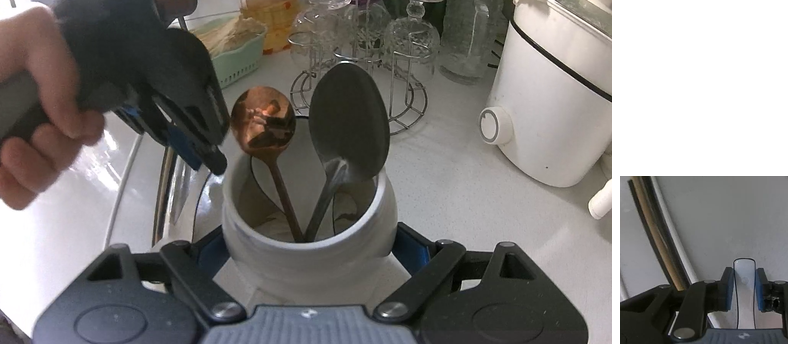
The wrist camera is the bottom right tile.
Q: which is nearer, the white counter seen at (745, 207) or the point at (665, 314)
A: The point at (665, 314).
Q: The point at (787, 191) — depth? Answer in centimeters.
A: 19.9 centimeters.
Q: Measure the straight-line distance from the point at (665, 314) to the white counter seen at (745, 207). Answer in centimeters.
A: 15.4 centimeters.
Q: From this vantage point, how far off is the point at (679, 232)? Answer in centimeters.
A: 21.1 centimeters.
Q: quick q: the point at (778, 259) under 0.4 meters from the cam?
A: Yes.
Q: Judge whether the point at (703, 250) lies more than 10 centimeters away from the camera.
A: Yes.
